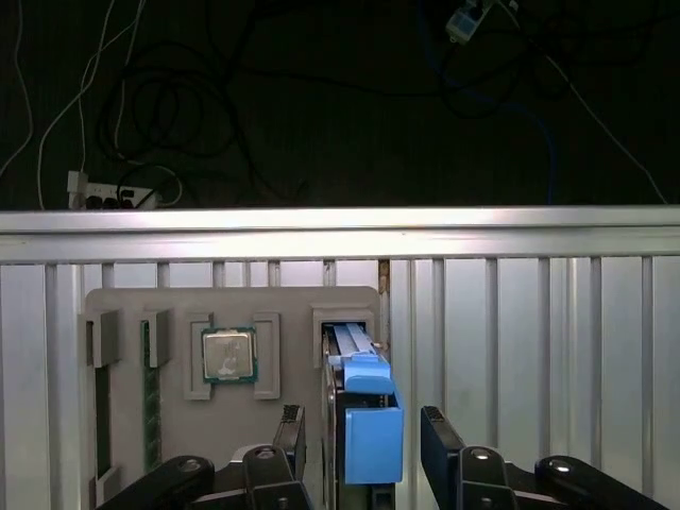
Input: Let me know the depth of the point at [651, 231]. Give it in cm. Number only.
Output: 31.3
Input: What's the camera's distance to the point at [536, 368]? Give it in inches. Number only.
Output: 12.3
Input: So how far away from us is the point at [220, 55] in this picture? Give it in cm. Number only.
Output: 112.1
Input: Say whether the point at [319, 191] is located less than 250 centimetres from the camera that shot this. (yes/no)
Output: Yes.
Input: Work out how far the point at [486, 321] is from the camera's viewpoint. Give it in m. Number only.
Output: 0.310
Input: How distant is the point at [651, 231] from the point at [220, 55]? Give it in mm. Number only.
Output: 1115
